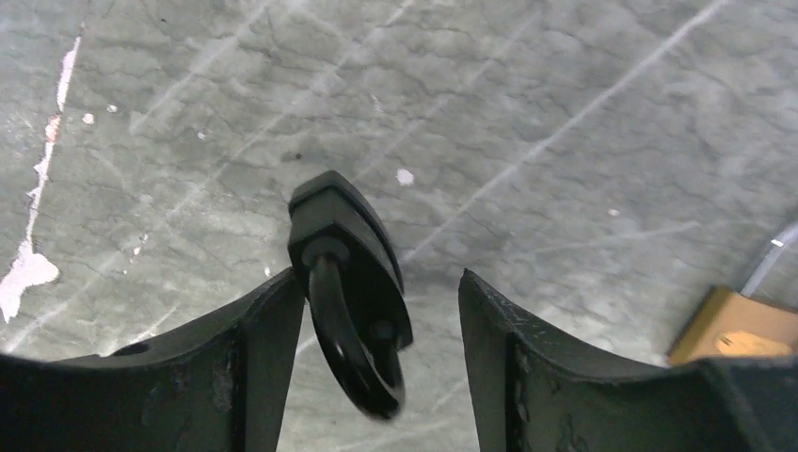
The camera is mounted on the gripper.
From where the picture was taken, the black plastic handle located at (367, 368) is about 9 centimetres away.
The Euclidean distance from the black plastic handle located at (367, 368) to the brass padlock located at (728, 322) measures 21 centimetres.
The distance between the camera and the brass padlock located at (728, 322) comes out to 20 centimetres.
